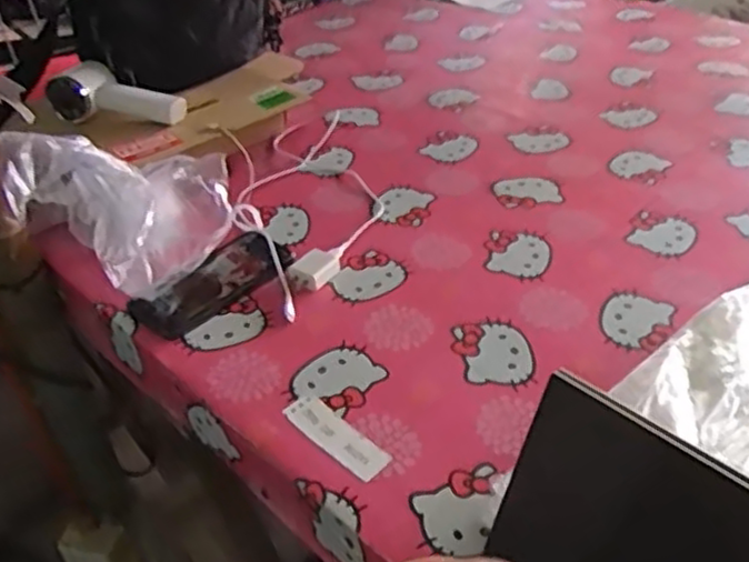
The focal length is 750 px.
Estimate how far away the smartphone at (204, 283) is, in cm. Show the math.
Edges: (146, 326), (284, 245)
Real span across the view ≈ 16.4 cm
Span in the image = √((284 − 146)² + (326 − 245)²) = 160 px
Depth = focal length × real span ÷ span in the image = 750 × 16.4 ÷ 160 = 76.9 cm
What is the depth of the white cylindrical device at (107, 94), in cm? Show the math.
Edges: (45, 96), (185, 100)
Real span across the view ≈ 16.8 cm
Span in the image = √((185 − 45)² + (100 − 96)²) = 140 px
Depth = focal length × real span ÷ span in the image = 750 × 16.8 ÷ 140 = 90.0 cm
